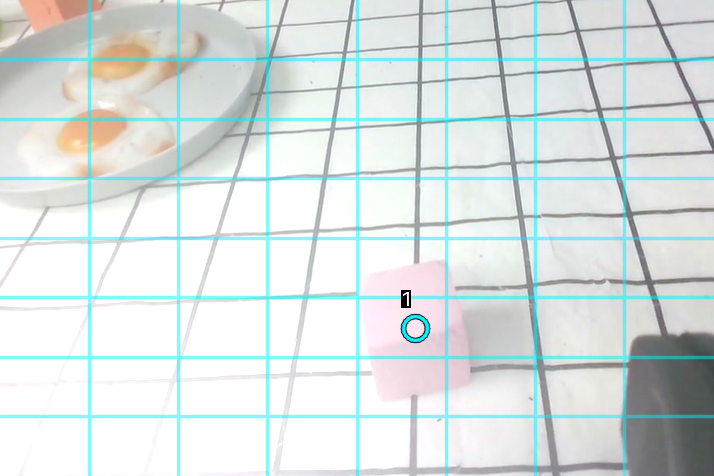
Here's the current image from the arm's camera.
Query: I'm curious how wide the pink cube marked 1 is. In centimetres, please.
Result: 3.4
